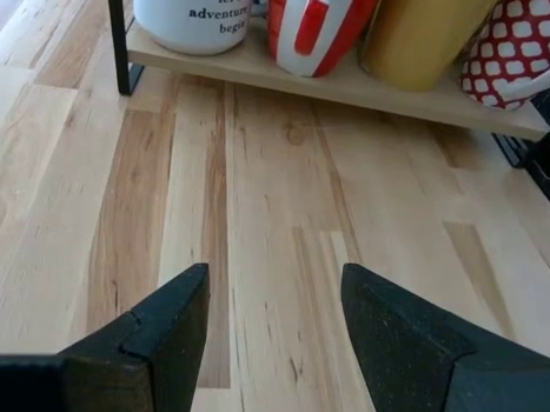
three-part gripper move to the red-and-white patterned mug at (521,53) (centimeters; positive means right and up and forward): [22.2, 7.5, 25.1]
